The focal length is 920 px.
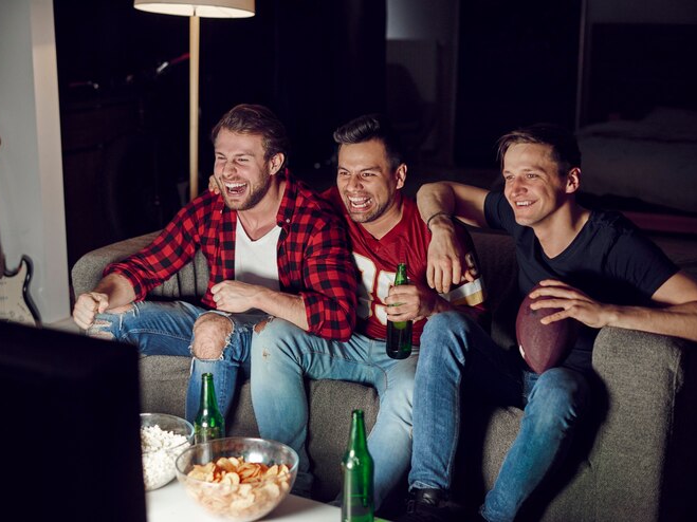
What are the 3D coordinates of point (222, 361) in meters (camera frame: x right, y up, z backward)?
(-0.31, -0.25, -2.30)

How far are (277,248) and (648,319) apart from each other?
969mm

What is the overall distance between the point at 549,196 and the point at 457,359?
47 centimetres

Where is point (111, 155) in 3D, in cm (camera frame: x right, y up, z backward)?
(-112, 50, -433)

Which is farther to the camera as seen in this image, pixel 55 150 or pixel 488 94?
pixel 488 94

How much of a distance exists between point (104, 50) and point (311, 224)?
2951 millimetres

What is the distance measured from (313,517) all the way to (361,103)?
5.42 meters

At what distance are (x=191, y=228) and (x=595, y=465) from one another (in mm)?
1238

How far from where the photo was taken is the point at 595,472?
2039mm

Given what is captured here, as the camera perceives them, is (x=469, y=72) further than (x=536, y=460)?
Yes

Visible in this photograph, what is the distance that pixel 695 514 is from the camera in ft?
7.90

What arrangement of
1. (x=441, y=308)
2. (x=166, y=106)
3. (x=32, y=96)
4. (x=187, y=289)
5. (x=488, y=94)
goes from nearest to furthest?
(x=441, y=308) → (x=187, y=289) → (x=32, y=96) → (x=166, y=106) → (x=488, y=94)

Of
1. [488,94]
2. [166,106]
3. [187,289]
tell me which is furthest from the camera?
[488,94]

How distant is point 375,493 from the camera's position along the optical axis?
80.2 inches

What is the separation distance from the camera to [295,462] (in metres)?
1.73

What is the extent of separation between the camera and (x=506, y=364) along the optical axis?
2.16 m

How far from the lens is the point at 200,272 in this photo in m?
2.67

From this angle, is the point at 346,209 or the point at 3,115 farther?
the point at 3,115

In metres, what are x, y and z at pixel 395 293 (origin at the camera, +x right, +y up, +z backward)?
(0.11, -0.08, -2.19)

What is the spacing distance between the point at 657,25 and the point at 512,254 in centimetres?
502

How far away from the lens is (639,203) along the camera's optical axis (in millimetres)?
4844

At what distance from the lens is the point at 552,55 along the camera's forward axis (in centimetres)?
741

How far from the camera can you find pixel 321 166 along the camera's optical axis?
6915mm
